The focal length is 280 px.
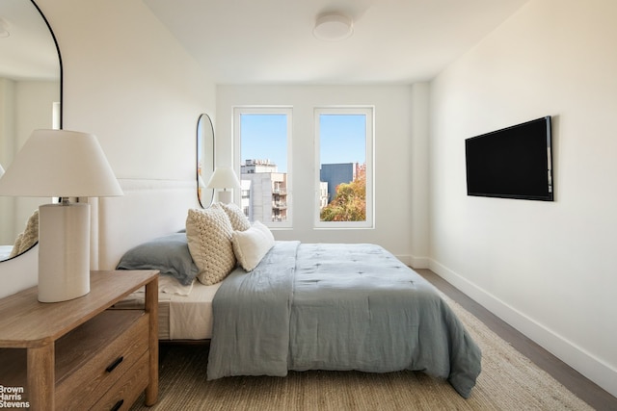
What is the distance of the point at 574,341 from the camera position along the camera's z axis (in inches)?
74.5

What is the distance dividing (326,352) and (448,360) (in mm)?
710

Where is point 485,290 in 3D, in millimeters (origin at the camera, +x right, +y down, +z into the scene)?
(1767, 847, 2836)

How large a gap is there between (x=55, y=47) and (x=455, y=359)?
8.97 ft

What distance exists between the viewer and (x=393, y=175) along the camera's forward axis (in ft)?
13.6

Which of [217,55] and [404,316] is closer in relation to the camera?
[404,316]

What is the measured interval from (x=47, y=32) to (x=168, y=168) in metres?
1.31

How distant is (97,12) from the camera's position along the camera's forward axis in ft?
5.73

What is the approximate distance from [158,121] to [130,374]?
1937 millimetres

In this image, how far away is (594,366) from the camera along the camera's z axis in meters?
1.74

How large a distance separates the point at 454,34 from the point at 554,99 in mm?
1190

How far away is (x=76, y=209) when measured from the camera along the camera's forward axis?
3.90 ft

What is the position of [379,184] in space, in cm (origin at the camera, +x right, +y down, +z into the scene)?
(103, -31, 413)

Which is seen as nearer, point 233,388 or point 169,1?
point 233,388

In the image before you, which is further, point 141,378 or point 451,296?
point 451,296

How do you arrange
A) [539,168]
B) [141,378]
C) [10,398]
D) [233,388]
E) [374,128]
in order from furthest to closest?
1. [374,128]
2. [539,168]
3. [233,388]
4. [141,378]
5. [10,398]

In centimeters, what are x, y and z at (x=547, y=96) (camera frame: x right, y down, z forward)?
(176, -80, 209)

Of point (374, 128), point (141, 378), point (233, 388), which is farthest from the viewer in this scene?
point (374, 128)

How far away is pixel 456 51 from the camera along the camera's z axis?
308cm

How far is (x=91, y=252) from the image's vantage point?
63.4 inches

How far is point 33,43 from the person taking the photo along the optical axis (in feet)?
4.36

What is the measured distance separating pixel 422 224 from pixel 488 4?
2.62 m

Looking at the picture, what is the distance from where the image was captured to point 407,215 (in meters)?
4.16
